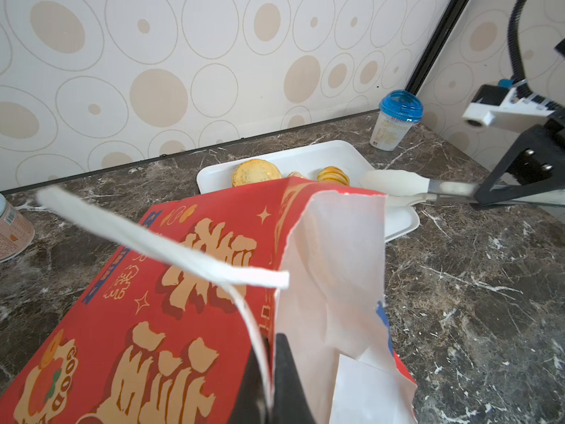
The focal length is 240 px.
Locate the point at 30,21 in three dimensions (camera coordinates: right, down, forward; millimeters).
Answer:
(-339, -240, 300)

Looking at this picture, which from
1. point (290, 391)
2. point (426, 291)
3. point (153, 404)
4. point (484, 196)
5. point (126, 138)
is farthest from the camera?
point (126, 138)

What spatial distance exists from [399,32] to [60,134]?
804mm

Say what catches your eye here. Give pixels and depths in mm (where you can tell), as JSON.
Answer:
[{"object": "white cord handle", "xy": [160, 246]}, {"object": "blue-lidded cup", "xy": [397, 119], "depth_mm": 556}]

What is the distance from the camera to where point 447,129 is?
2.516 ft

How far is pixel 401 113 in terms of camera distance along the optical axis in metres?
0.547

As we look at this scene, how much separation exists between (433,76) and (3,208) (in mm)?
1031

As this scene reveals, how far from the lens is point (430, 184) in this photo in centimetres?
31.8

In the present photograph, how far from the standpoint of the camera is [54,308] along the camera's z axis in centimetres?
29.1

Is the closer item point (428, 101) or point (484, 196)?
point (484, 196)

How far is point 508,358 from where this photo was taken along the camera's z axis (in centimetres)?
35.3

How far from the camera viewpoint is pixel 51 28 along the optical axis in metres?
0.314

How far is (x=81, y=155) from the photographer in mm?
435

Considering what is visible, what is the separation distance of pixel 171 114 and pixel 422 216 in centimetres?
55.0

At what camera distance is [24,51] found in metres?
0.314

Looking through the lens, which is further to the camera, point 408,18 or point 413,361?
point 408,18

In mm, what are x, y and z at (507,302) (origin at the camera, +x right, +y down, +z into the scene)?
(366, 139, 409)

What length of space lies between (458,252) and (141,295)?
0.516 metres
